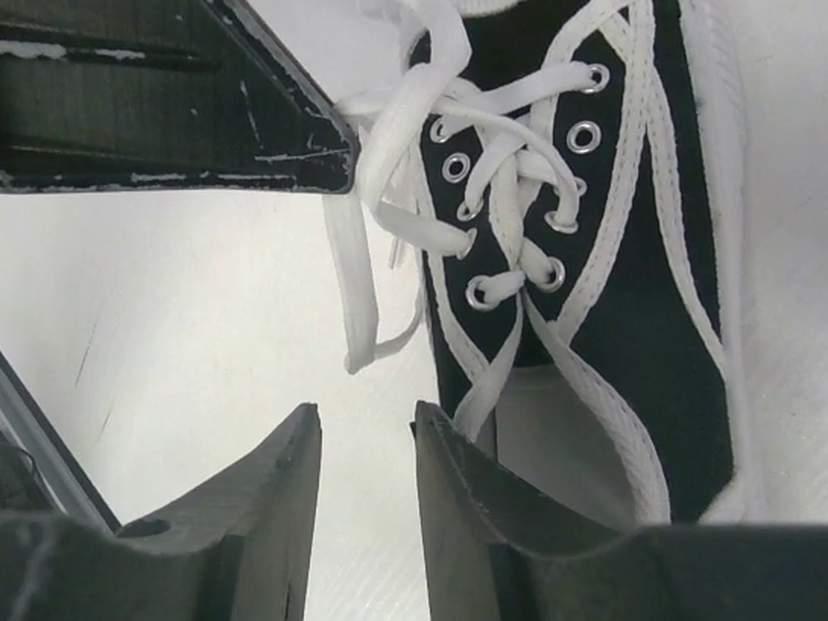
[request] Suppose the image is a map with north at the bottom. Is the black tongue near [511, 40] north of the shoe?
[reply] No.
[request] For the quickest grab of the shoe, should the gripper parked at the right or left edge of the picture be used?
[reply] Right.
